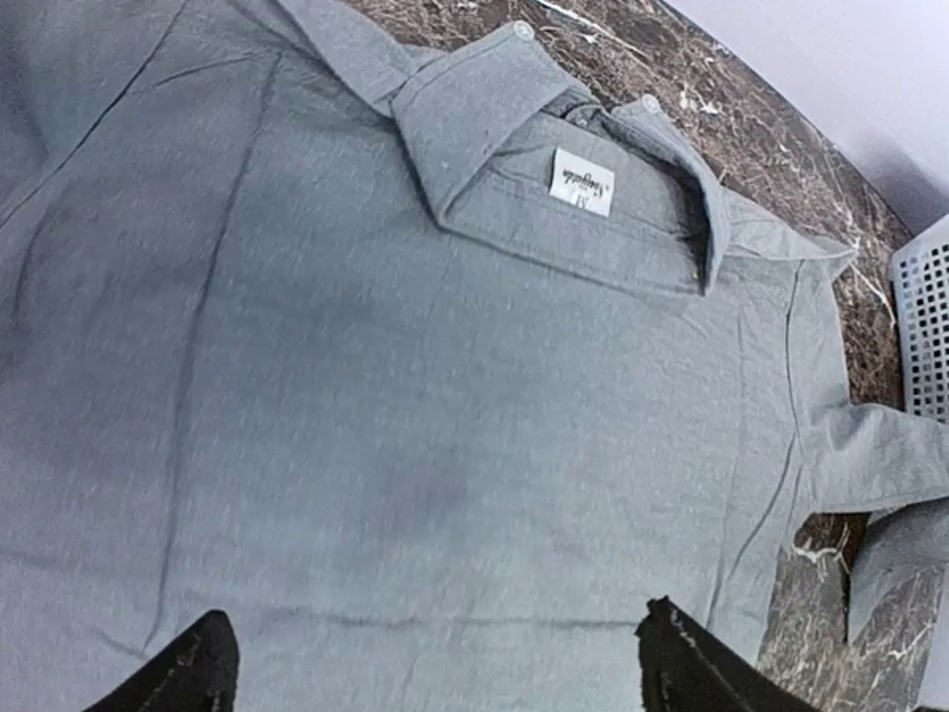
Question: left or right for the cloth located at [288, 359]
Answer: left

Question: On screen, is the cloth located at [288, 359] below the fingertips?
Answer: no

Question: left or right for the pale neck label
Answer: right

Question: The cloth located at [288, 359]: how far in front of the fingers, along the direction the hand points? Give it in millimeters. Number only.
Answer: 107

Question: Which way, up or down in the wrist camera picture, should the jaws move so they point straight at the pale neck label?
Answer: up

